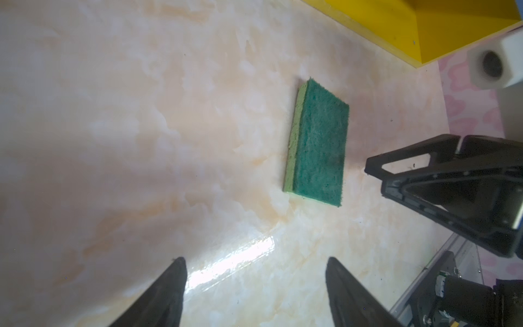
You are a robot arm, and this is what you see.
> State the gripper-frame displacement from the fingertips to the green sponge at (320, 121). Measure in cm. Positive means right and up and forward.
7.2, 3.7, 13.1
